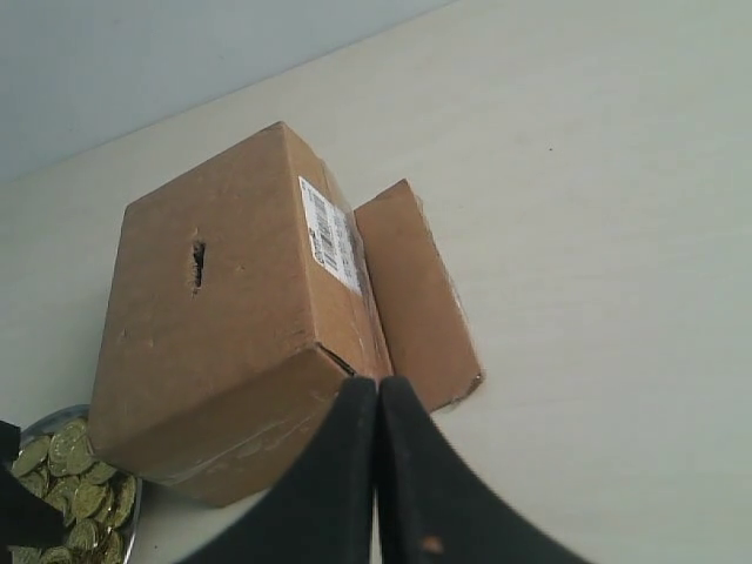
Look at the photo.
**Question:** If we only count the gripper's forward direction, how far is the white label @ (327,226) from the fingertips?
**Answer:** Around 23.1 cm.

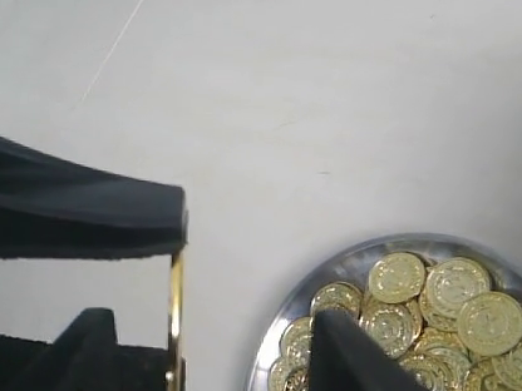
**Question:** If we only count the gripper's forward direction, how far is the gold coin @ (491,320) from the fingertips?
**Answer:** Around 17.3 cm.

